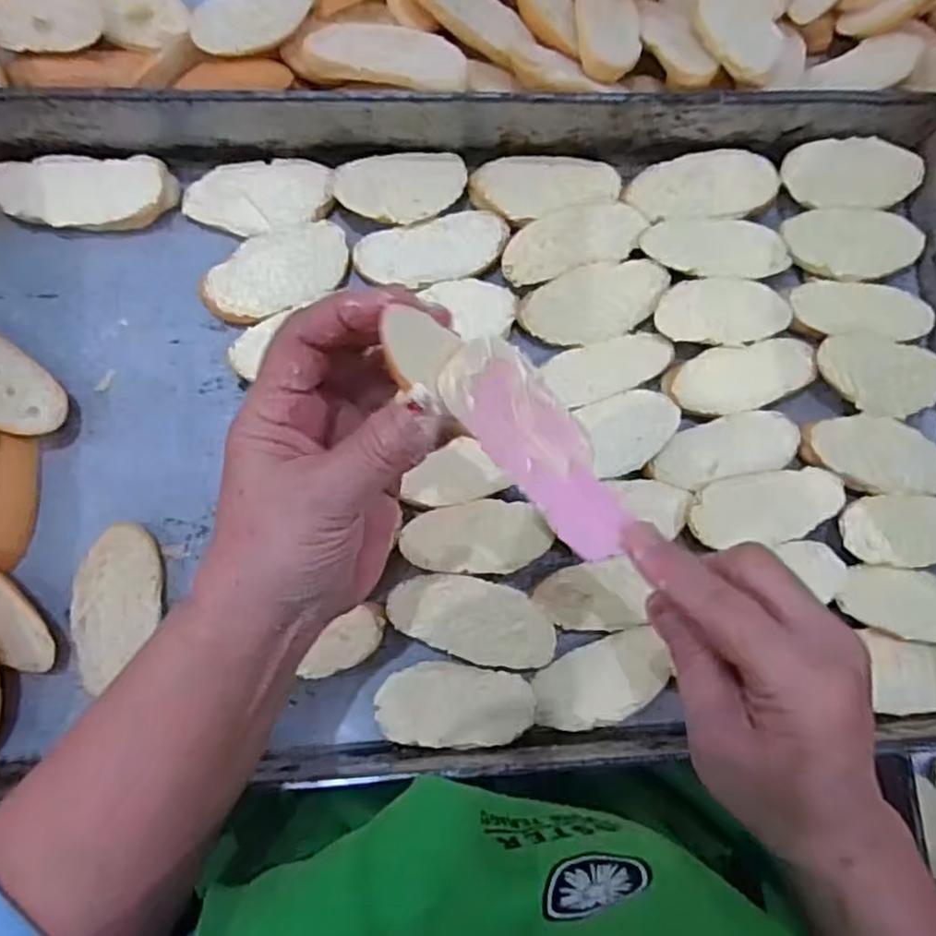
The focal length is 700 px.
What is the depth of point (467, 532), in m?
0.39
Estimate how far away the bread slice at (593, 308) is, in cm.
42.4
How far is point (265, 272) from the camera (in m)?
0.41
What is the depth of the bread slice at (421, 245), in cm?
42.4
